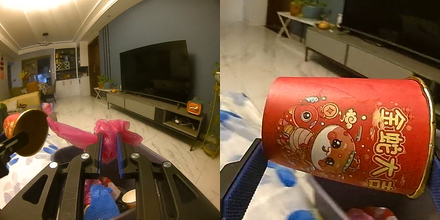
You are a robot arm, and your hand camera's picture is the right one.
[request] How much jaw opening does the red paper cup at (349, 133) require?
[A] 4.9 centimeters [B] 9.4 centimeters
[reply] A
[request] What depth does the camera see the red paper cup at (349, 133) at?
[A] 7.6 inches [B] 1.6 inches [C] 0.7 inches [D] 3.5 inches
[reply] D
